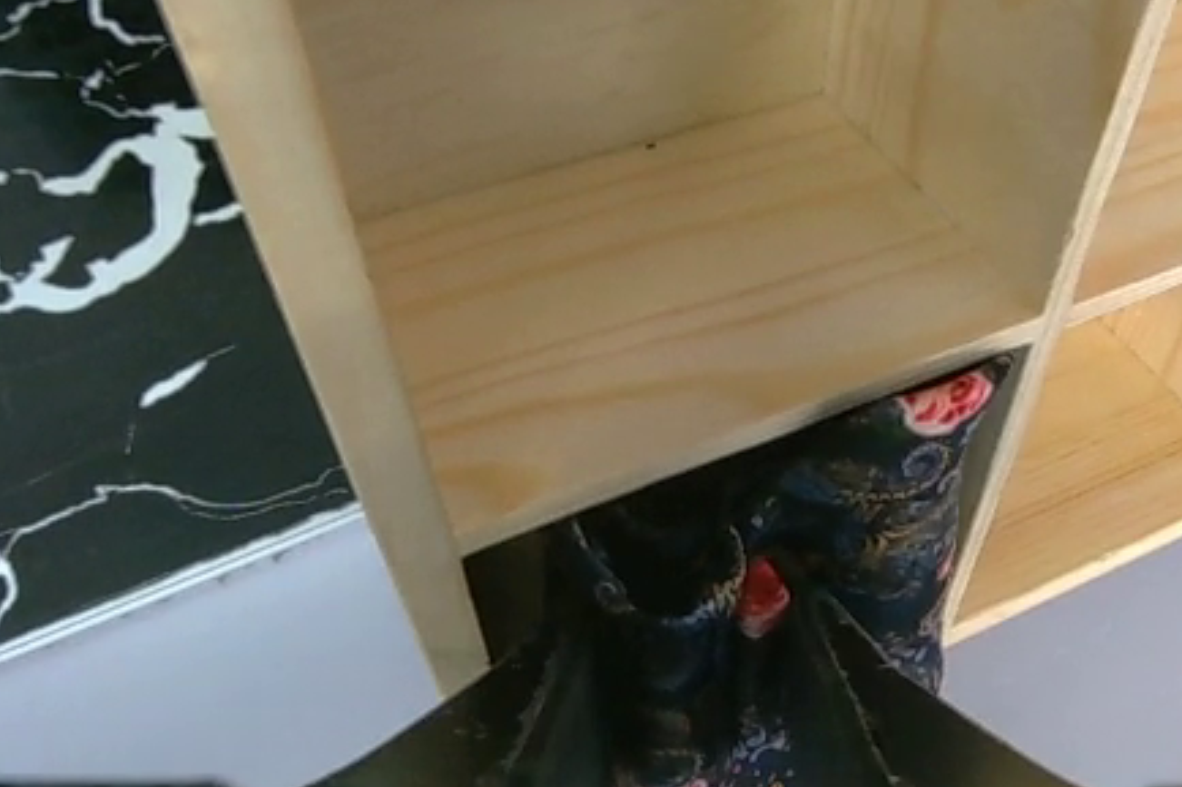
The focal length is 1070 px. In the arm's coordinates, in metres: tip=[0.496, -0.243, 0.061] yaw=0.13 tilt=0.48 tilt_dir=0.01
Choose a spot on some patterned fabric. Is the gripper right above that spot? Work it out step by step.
Patterned fabric: pixel (676, 575)
Where the gripper would land: (695, 597)
Gap right in the picture ≈ -0.006 m
Gap up in the picture ≈ 0.024 m
Picture right, in the arm's axes = (cos(yaw), sin(yaw)) = (cos(0.13), sin(0.13)) = (0.992, 0.130)
Picture up, in the arm's axes = (-sin(yaw), cos(yaw)) = (-0.130, 0.992)
Move = gap right × picture right + gap up × picture up = -0.006 × (0.992, 0.130) + 0.024 × (-0.130, 0.992) = (-0.009, 0.023) m
Goal = tip + move = (0.496, -0.243) + (-0.009, 0.023) = (0.487, -0.220) m
Distance to move = √((-0.009)² + 0.023²) = 0.025 m
Lined up (within 0.02 m)? 0.025 ≥ 0.02, so no
